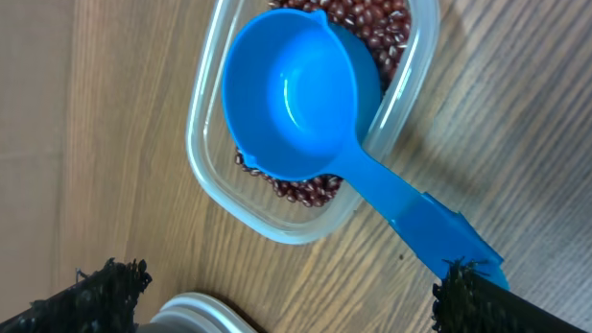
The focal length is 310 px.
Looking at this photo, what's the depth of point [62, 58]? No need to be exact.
37 centimetres.
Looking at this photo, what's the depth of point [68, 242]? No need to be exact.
46 centimetres.
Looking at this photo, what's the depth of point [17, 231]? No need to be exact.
43 centimetres.
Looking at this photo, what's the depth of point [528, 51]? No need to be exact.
17 centimetres.
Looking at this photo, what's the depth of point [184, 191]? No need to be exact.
32 centimetres.
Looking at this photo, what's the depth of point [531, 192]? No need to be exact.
18 centimetres.
